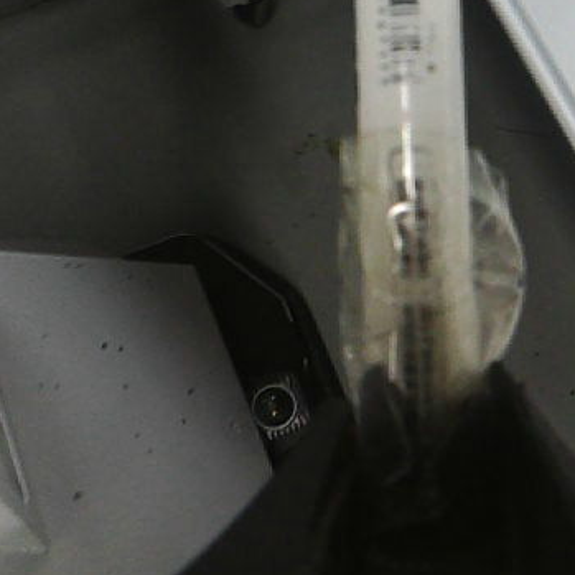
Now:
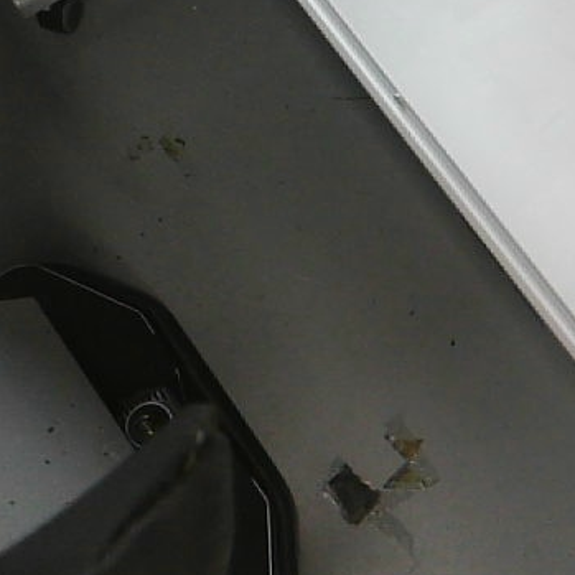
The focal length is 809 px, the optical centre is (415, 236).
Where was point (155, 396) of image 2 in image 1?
[284, 380]
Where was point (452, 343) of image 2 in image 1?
[572, 387]
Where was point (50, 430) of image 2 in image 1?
[190, 392]
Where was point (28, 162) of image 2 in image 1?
[204, 141]
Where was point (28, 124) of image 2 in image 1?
[210, 106]
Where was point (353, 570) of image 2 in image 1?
out of view
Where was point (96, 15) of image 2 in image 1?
[287, 15]
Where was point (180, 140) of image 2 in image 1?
[342, 143]
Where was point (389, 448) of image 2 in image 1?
hidden
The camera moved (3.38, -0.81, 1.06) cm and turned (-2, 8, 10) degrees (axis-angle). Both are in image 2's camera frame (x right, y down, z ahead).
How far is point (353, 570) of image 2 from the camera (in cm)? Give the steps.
In image 1: out of view, so can't triangulate
Estimated depth: about 99.2 cm
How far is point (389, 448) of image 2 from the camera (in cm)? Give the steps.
In image 1: hidden, so can't triangulate
Estimated depth: about 102.7 cm
